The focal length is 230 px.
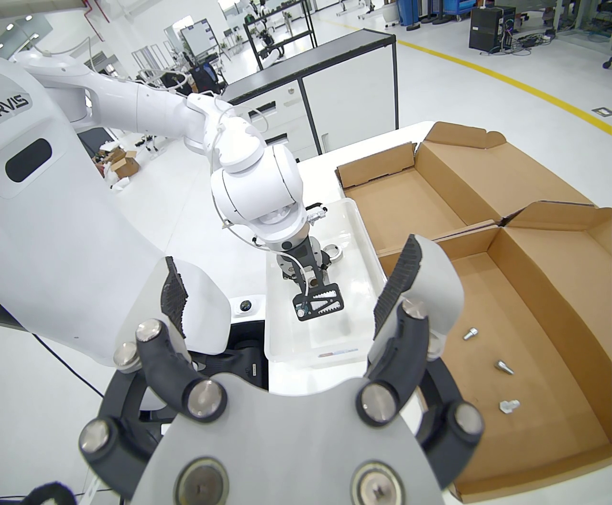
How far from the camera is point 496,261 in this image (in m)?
0.39

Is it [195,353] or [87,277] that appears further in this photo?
[195,353]

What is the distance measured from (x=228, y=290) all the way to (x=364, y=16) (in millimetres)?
5648

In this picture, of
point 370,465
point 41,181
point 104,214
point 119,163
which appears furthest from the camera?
point 119,163

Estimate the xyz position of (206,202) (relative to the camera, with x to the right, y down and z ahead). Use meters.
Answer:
(-0.962, -0.437, 2.445)

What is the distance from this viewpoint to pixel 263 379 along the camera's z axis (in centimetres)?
46.2

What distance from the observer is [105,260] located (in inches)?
13.25

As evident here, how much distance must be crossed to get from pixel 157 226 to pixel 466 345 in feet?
9.40

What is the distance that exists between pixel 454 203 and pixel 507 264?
0.572 ft

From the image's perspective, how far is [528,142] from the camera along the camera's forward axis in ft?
4.87

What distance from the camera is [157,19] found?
161.92 inches

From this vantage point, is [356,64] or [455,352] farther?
[356,64]

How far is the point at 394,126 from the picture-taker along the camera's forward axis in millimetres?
1020

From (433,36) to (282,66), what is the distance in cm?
434.3

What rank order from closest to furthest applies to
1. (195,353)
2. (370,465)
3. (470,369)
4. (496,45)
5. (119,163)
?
(370,465)
(470,369)
(195,353)
(496,45)
(119,163)

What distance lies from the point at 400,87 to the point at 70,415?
428.7 cm

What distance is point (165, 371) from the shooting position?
0.06 meters

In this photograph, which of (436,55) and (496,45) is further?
(436,55)

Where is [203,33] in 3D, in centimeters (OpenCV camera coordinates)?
(-171.3, -392.9, 406.6)

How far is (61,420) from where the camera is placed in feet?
4.34

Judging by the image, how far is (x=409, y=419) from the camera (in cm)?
29.3

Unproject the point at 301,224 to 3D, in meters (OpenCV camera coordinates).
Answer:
(0.007, -0.026, 0.315)

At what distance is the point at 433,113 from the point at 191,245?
259.4cm
